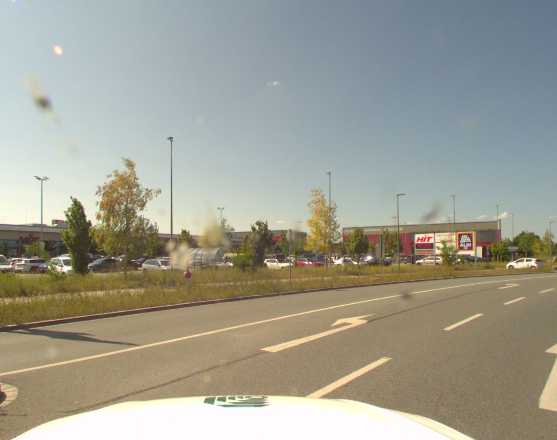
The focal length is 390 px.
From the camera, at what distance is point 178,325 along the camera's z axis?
26.8 ft

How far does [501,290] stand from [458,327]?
10.9m

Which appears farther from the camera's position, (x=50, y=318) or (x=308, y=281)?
(x=308, y=281)

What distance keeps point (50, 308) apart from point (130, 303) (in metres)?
2.17

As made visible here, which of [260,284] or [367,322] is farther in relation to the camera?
[260,284]

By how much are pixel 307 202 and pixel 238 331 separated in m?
25.9

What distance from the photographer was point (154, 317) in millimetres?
9446

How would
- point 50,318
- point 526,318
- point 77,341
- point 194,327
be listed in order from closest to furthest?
point 77,341
point 194,327
point 50,318
point 526,318

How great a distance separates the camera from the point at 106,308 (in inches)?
393

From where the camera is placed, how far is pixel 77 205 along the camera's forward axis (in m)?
22.8

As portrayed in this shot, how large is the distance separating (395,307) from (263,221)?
25049 millimetres

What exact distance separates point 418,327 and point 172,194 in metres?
23.8

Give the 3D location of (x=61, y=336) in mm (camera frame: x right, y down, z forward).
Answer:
(-4169, 2191, 6940)

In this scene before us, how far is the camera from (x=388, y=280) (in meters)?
24.1

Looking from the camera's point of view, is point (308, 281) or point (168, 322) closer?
point (168, 322)

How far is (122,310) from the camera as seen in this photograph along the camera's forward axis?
996 centimetres

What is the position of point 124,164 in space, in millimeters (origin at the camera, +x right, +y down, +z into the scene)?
(-7945, -2812, 19461)

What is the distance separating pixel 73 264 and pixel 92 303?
1365cm

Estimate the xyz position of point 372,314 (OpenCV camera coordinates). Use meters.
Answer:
(2.24, 2.29, 9.81)

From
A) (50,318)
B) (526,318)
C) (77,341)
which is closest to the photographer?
(77,341)

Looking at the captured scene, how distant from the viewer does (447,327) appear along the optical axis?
8.29 m

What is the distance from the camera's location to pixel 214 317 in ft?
30.8

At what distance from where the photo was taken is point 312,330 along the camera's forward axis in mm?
7577
